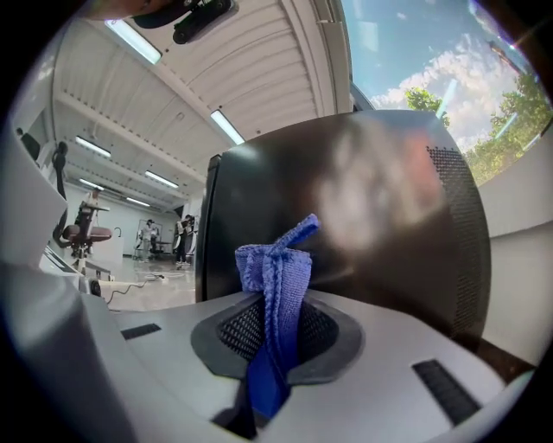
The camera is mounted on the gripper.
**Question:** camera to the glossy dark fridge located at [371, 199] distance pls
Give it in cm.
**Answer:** ~9.8 cm

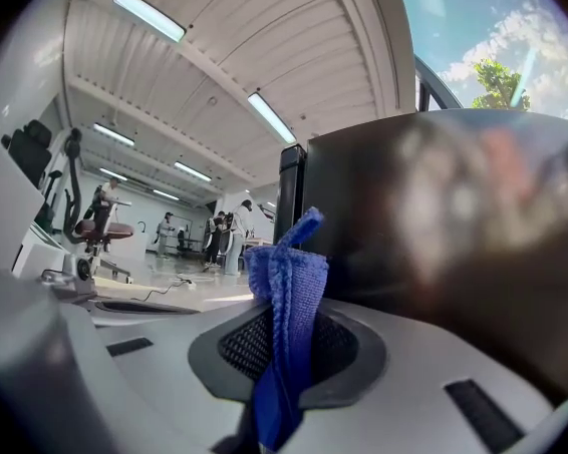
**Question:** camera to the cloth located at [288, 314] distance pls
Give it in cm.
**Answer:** ~7.7 cm

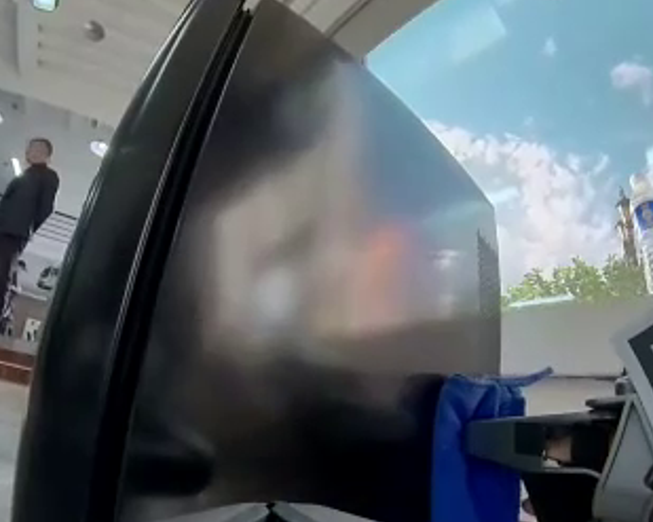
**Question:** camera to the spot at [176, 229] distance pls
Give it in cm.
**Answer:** ~12.8 cm

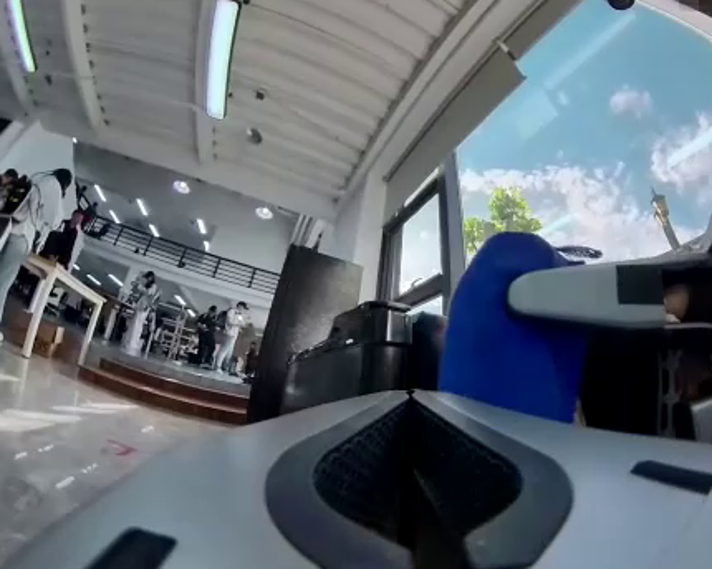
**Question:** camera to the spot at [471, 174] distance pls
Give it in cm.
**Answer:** ~155.9 cm

